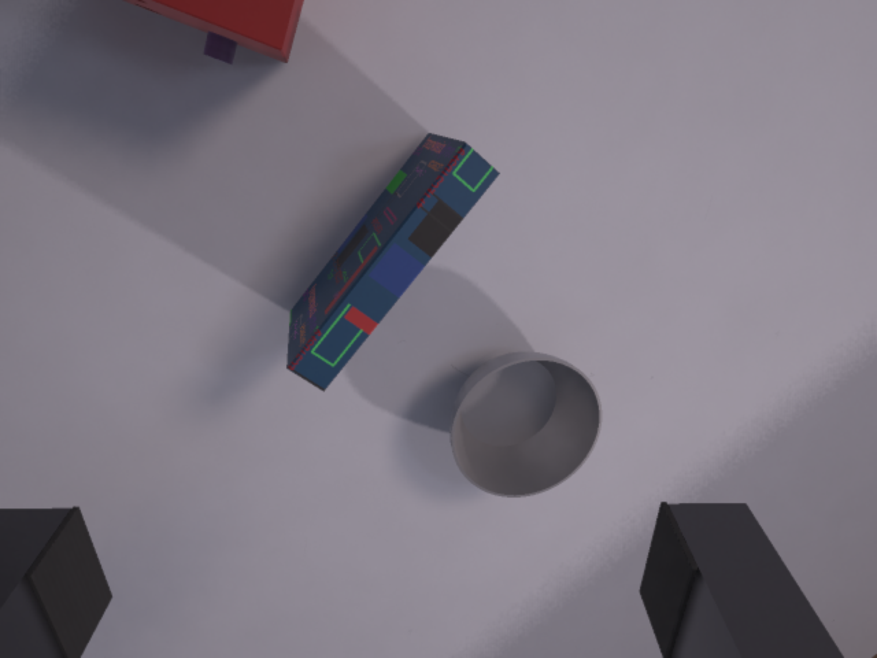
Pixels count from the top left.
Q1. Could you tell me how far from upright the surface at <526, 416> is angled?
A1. 90 deg

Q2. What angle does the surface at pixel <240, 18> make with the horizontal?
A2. 0 deg

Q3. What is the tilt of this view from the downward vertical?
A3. 24 deg

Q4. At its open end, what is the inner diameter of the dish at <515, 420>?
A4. 6.7 centimeters

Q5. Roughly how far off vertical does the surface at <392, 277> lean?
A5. 90 deg

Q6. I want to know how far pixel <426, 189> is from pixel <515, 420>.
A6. 14.2 centimeters

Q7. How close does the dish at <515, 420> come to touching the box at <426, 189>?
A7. 5.9 centimeters

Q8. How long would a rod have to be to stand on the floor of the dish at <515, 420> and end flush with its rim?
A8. 2.7 centimeters

